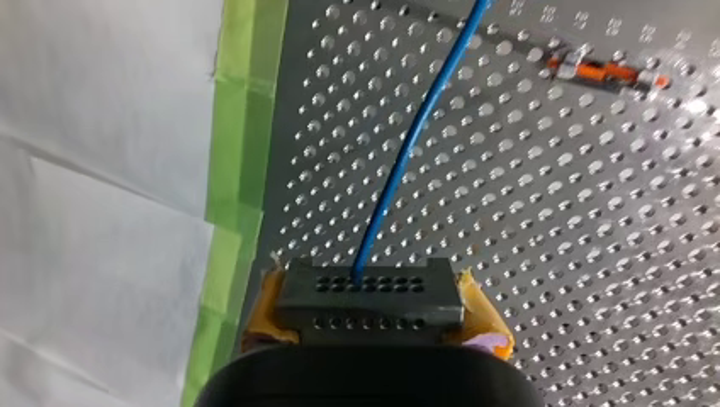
Camera distance of the point at (x=51, y=321)?
a. 0.556 m
b. 1.199 m
c. 0.258 m
d. 2.581 m

a

Find the difference in distance from the camera, the point at (x=331, y=258) versus the point at (x=688, y=122).
a. 0.096 m
b. 0.050 m

a

The point at (x=457, y=89): less than 0.2 m from camera?
a. Yes
b. No

b

